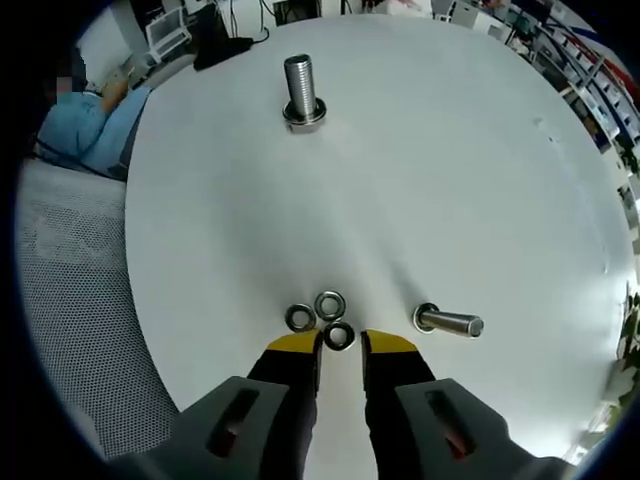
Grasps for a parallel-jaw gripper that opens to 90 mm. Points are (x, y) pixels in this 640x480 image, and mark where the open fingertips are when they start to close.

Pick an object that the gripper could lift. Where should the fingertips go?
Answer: [[445, 288], [448, 349]]

